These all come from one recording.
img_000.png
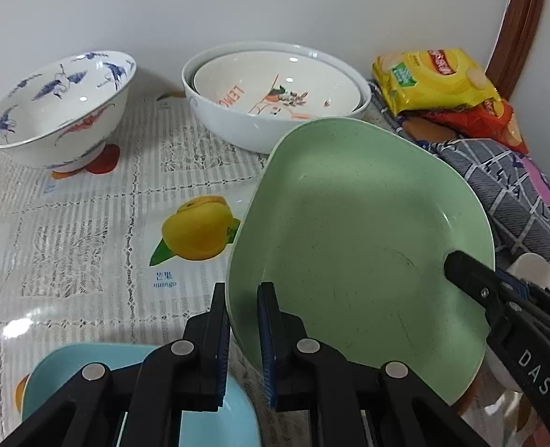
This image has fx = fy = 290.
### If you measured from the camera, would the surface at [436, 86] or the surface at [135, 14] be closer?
The surface at [135, 14].

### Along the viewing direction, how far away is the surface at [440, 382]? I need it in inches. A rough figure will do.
5 inches.

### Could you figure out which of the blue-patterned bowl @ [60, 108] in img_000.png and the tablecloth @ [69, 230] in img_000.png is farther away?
The blue-patterned bowl.

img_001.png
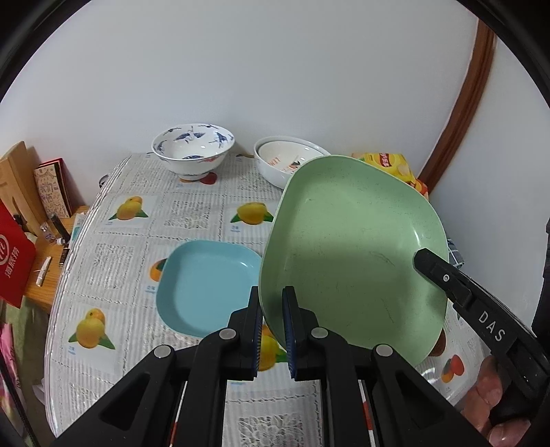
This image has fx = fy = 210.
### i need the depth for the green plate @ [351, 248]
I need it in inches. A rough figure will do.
6 inches.

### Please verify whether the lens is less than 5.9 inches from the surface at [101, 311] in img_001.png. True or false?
False.

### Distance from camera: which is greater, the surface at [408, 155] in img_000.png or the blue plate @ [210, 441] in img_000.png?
The surface at [408, 155] in img_000.png.

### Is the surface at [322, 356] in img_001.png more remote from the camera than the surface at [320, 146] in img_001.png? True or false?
False.

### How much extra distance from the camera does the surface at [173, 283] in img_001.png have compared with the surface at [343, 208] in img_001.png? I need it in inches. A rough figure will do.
4 inches.

